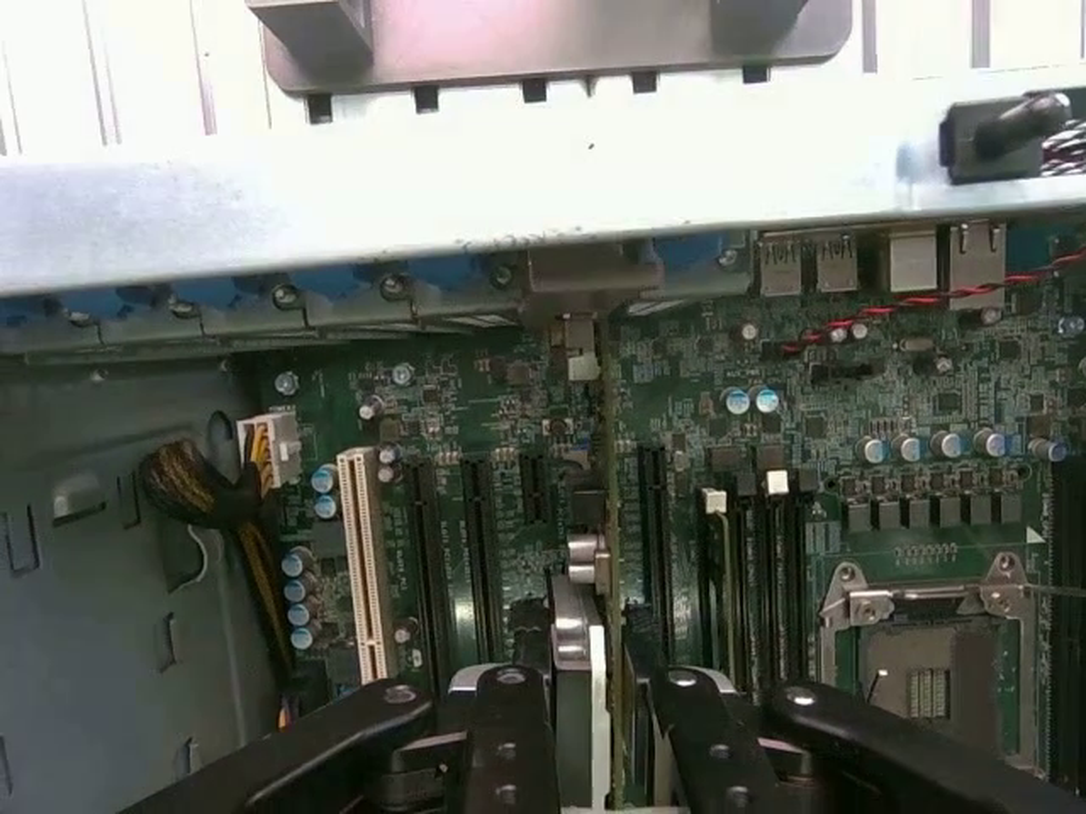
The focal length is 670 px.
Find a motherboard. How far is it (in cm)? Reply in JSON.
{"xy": [817, 490], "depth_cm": 21.5}
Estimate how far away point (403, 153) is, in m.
0.08
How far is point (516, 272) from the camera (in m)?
0.12
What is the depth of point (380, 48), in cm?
23.5
